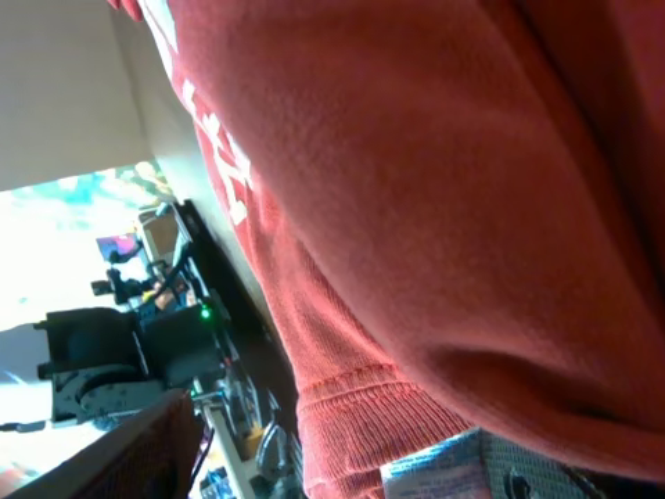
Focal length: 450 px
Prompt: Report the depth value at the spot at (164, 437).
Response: 7.8 centimeters

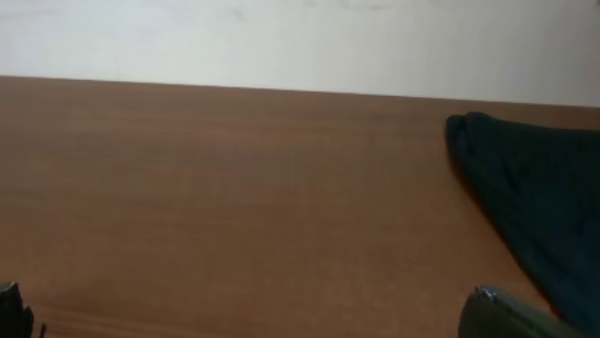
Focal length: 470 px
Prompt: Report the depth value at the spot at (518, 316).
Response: 8.4 centimeters

